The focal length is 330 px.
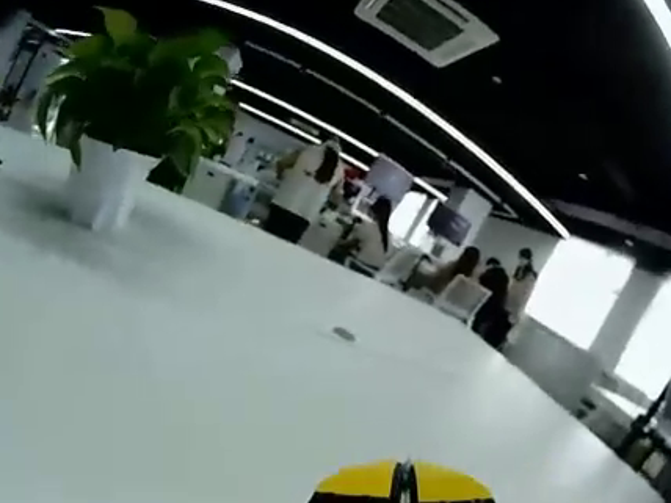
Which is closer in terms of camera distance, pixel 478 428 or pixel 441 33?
pixel 478 428

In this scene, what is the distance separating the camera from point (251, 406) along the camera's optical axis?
0.251m

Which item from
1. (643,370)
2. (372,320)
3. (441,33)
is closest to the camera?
(372,320)

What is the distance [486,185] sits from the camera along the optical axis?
18.100 ft

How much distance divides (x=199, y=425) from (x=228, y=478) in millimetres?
49

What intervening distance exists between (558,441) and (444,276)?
9.580 ft

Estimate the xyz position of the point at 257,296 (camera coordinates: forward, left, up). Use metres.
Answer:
(0.498, 0.120, -0.066)

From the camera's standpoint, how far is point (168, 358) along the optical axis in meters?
0.258

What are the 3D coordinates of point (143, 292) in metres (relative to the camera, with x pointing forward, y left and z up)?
(0.335, 0.224, -0.035)

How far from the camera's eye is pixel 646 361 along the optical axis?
2696 millimetres

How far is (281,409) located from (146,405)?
121mm

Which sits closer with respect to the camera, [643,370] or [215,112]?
[215,112]

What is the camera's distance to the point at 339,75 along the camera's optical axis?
14.840 feet

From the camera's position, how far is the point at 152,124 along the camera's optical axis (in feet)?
1.318

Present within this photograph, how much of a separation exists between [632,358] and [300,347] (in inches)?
189.01

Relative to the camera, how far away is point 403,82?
3.578m

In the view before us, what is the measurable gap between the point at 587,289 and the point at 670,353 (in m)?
1.768

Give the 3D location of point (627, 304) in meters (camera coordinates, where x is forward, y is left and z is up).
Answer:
(3.321, -4.096, -0.588)

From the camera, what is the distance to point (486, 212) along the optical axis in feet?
19.892

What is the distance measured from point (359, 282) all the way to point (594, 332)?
4.590m

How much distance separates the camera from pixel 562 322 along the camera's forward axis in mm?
4173

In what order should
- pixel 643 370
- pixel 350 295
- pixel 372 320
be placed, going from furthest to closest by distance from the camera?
pixel 643 370 > pixel 350 295 > pixel 372 320
